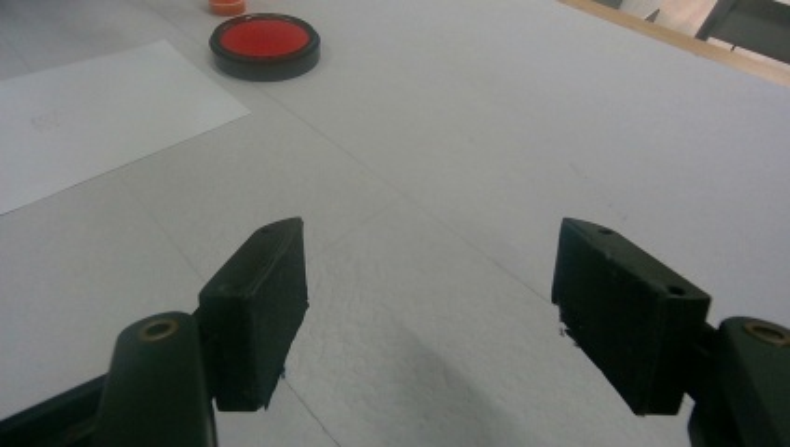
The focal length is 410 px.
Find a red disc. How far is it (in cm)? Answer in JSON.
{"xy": [272, 38], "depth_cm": 26.1}
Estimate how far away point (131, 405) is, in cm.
5.0
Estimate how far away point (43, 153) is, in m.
0.191
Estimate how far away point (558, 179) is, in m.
0.209
